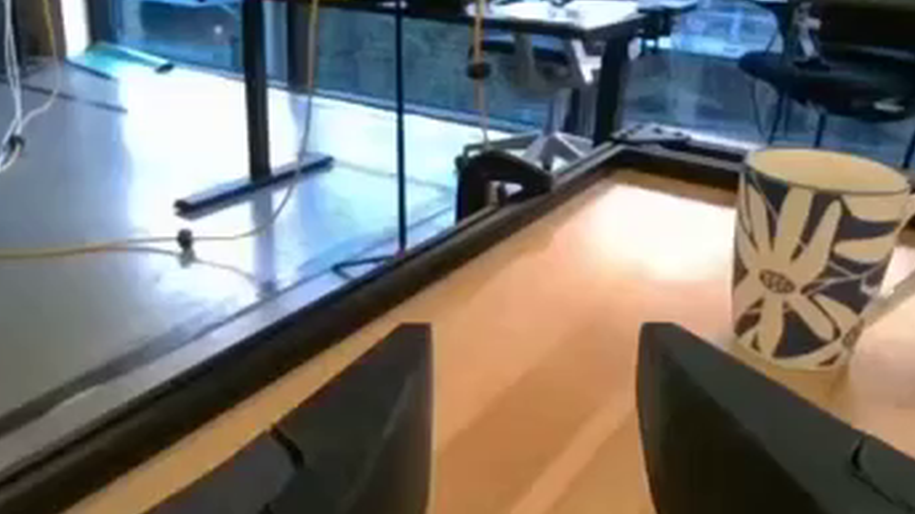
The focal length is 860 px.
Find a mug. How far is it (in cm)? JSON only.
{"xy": [831, 203], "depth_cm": 43.6}
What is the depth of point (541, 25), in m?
2.028
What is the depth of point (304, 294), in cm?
238.3
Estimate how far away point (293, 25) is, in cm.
373.4
